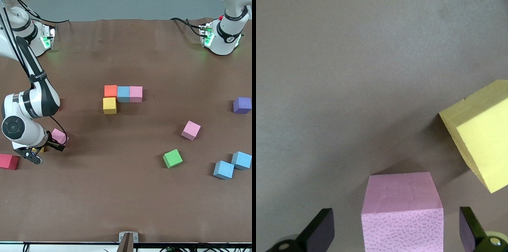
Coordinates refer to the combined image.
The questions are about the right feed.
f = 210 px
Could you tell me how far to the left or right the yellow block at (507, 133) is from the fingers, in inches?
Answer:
From here, 3.0 inches to the right.
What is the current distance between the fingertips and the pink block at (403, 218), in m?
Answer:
The fingertips are 0.012 metres from the pink block at (403, 218).
